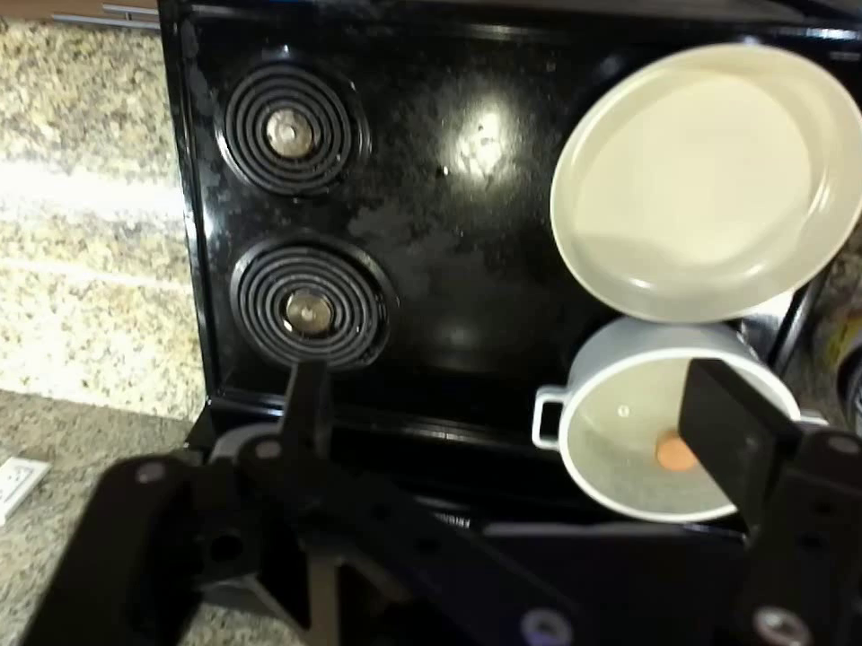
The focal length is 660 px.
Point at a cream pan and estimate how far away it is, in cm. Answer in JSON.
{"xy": [698, 188], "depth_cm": 70.2}
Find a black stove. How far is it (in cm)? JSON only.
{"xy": [456, 270], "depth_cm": 81.7}
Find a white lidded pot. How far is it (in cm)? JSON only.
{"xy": [619, 431], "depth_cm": 78.8}
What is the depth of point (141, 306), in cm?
98.9
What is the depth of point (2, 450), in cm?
101.3
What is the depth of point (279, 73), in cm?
72.8
